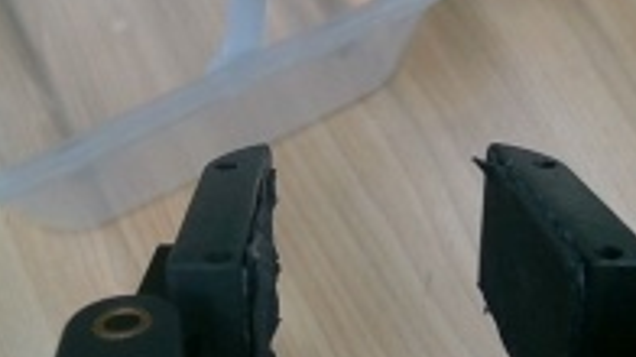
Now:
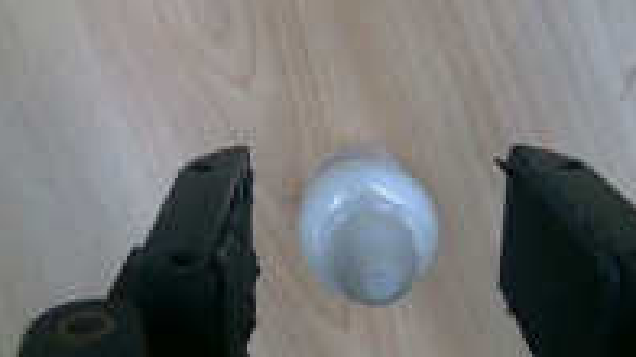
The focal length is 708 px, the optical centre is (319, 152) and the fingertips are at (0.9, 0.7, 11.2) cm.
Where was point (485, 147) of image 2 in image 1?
[333, 343]
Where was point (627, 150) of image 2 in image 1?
[438, 336]
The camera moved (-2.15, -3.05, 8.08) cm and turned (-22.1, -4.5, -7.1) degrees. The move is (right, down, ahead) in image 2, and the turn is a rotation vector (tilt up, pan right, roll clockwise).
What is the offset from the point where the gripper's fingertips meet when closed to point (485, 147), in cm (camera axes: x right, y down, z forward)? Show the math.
Match in image 1: (333, 343)
Lens distortion: small
With the camera's turn undone = (333, 343) rotated by (22.1, 4.5, 7.1) degrees = (382, 69)
Parallax in x = 382 - 485 = -103 px
Pixels from centre = 382 - 319 = 63 px
Depth = (focal length * move right - pixels from centre * move ahead) / parallax = (708 * (-2.15) - 63 * 8.08) / (-103) = (-1522.2 - 509.04) / (-103) = -2031.24 / (-103) = 19.7 cm
Right of the camera = (x - centre x) * depth / focal length = (485 - 319) * 19.7 / 708 = 4.6 cm
Down from the camera = (y - centre y) * depth / focal length = (147 - 152) * 19.7 / 708 = -0.1 cm
Offset = (right, down, depth) - fingertips = (4.6, -0.1, 19.7) - (0.9, 0.7, 11.2) = (3.7, -0.8, 8.5) cm
Is that point where the fingertips would close? no
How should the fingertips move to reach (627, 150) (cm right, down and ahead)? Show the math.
Match in image 1: (438, 336)
Lens distortion: small
With the camera's turn undone = (438, 336) rotated by (22.1, 4.5, 7.1) degrees = (486, 76)
Parallax in x = 486 - 627 = -141 px
Pixels from centre = 486 - 319 = 167 px
Depth = (focal length * move right - pixels from centre * move ahead) / parallax = (708 * (-2.15) - 167 * 8.08) / (-141) = (-1522.2 - 1349.36) / (-141) = -2871.56 / (-141) = 20.4 cm
Right of the camera = (x - centre x) * depth / focal length = (627 - 319) * 20.4 / 708 = 8.9 cm
Down from the camera = (y - centre y) * depth / focal length = (150 - 152) * 20.4 / 708 = -0.1 cm
Offset = (right, down, depth) - fingertips = (8.9, -0.1, 20.4) - (0.9, 0.7, 11.2) = (8.0, -0.8, 9.2) cm
Is that point where the fingertips would close? no
